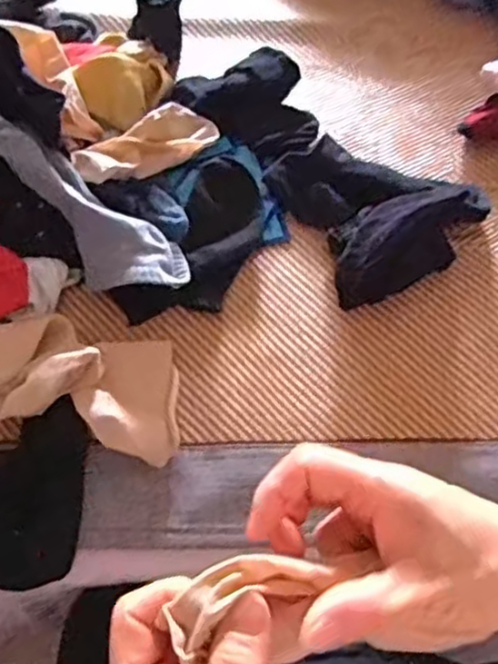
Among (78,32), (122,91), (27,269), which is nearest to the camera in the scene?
(27,269)

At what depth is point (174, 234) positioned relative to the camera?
1.844ft

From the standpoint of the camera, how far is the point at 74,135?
57.0 centimetres

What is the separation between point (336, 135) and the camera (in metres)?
0.646

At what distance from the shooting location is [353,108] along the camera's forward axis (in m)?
0.664

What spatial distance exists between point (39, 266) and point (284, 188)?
0.675 feet

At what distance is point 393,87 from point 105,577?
1.627 feet

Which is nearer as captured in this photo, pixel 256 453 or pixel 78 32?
pixel 256 453

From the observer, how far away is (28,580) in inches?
19.24

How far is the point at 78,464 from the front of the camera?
50.2 centimetres

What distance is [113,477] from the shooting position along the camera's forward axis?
1.648 feet

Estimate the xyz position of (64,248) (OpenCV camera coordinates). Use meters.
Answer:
(-0.140, -0.064, 0.551)

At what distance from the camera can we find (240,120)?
621mm

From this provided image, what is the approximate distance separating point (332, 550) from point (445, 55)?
52.7cm

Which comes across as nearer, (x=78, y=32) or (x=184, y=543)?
(x=184, y=543)

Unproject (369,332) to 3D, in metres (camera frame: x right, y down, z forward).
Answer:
(0.091, 0.000, 0.551)

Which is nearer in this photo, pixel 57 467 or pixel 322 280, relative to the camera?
pixel 57 467

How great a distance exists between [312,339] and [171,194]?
0.163 meters

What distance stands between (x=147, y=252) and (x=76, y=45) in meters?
0.240

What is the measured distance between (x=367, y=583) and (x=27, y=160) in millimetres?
366

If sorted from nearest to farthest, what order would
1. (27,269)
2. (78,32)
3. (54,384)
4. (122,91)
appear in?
(54,384) → (27,269) → (122,91) → (78,32)

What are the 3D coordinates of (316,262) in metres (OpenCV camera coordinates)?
(0.054, -0.055, 0.573)

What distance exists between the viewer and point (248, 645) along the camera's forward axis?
0.286 meters
